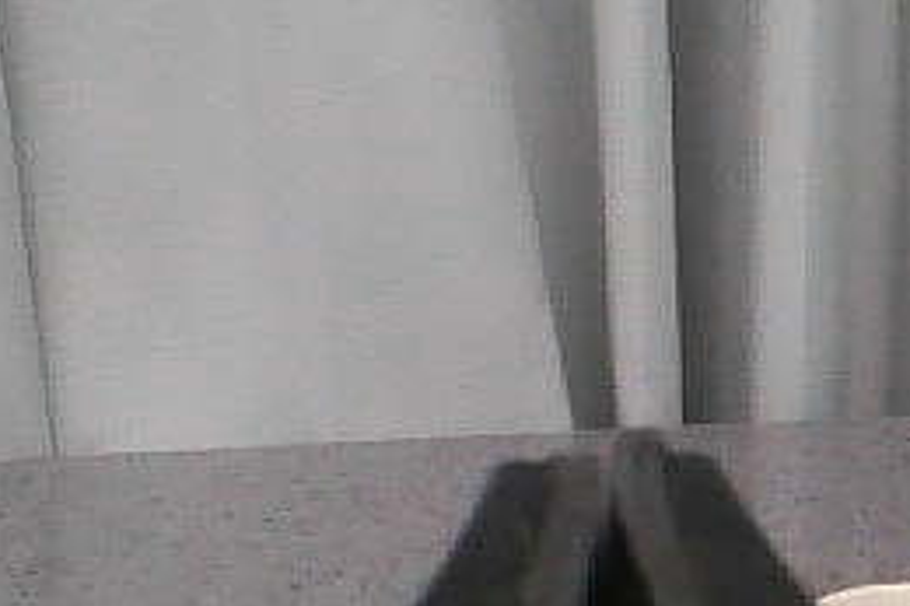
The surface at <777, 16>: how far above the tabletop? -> 15.5 cm
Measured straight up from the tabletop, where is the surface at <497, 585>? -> 15.2 cm
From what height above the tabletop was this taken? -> 19.0 cm
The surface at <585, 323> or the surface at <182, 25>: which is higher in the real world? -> The surface at <182, 25>
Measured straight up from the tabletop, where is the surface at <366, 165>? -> 10.3 cm
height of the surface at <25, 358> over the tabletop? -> 3.7 cm
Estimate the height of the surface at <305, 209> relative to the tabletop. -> 8.8 cm
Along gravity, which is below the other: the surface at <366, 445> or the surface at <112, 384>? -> The surface at <366, 445>
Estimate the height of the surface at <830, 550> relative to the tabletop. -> 0.0 cm
